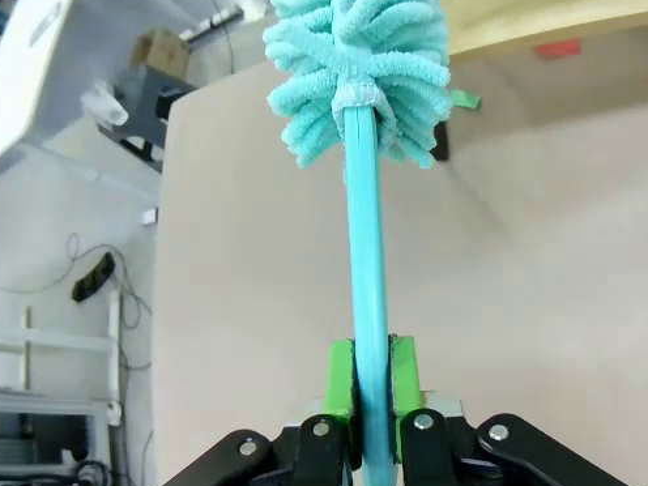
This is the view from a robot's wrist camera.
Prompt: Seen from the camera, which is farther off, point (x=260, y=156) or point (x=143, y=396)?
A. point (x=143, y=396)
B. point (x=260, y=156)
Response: A

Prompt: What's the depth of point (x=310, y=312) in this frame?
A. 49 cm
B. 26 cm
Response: A

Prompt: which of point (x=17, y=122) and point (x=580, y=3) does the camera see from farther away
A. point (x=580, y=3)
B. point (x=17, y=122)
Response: B

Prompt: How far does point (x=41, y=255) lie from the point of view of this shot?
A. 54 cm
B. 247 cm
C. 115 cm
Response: B

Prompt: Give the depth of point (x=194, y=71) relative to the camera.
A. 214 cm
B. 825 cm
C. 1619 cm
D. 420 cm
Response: A

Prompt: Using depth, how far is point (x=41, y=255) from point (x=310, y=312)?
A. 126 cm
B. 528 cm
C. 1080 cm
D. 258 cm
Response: D

